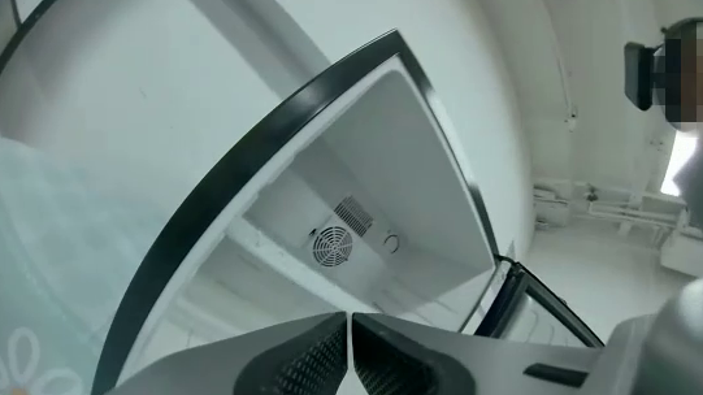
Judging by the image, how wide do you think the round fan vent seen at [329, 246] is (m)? 0.076 m.
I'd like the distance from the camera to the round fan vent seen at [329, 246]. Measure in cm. 35.9 cm.
